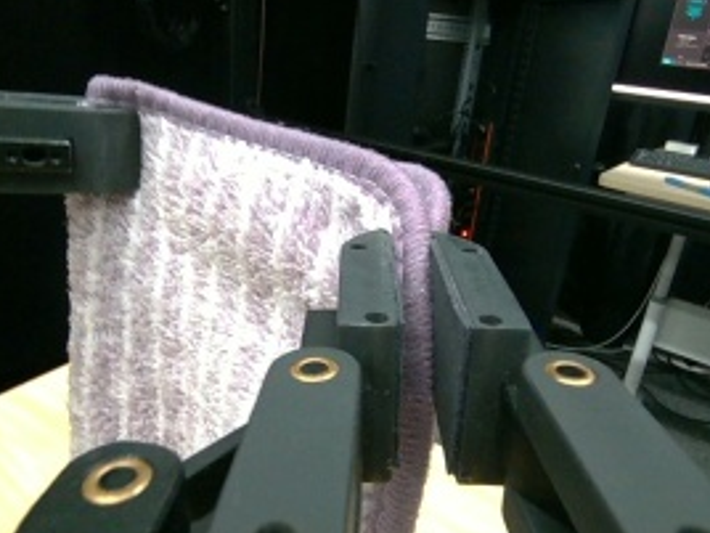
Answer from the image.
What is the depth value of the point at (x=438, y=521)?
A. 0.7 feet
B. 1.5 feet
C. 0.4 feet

B

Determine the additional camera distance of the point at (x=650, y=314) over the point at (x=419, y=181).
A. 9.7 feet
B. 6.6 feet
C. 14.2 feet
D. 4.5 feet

D

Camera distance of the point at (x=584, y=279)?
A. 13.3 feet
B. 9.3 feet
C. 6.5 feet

C

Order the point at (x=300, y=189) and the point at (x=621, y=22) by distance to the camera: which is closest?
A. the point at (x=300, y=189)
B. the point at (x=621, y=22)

A

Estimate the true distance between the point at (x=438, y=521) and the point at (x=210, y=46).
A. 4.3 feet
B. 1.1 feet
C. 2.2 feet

A

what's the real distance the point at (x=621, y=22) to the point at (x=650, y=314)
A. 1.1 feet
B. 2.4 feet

B

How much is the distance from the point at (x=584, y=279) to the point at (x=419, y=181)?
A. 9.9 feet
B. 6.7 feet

B

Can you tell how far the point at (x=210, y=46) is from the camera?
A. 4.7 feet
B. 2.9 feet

A

